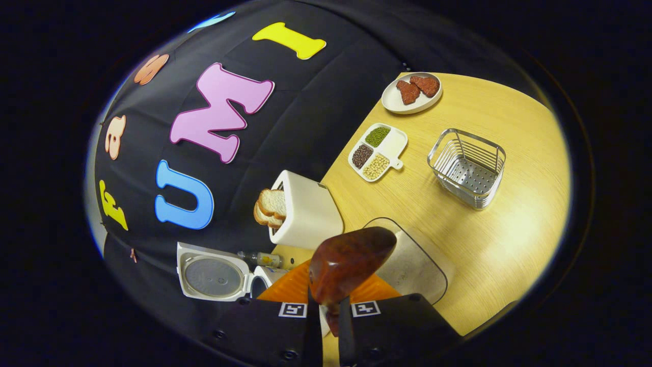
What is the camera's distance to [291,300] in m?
0.07

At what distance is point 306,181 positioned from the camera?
465mm

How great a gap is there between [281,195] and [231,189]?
0.980 ft

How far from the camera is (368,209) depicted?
36.7cm

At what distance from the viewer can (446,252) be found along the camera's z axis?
187mm

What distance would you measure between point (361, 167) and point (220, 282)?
0.58 meters

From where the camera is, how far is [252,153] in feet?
1.75

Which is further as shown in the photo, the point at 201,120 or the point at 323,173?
the point at 323,173

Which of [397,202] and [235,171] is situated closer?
[397,202]

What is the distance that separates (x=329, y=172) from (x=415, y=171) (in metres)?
0.32

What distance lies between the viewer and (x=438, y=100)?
0.893ft

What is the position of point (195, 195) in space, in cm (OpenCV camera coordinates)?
(-52.3, 3.8, 50.1)

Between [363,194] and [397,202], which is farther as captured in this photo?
[363,194]

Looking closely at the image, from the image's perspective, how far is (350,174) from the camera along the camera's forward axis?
46.6 centimetres

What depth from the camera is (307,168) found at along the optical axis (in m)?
0.64

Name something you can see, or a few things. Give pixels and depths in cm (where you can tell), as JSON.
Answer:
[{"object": "wire chopstick holder", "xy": [467, 168]}, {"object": "white toaster", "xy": [303, 211], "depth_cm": 33.4}, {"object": "wooden spoon", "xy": [349, 262]}, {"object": "rice cooker", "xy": [216, 278], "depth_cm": 33.3}, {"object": "small bottle", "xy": [262, 259], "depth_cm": 51.9}]

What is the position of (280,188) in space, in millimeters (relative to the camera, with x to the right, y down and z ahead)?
(-126, 4, 434)

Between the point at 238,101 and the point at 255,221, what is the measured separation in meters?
0.55
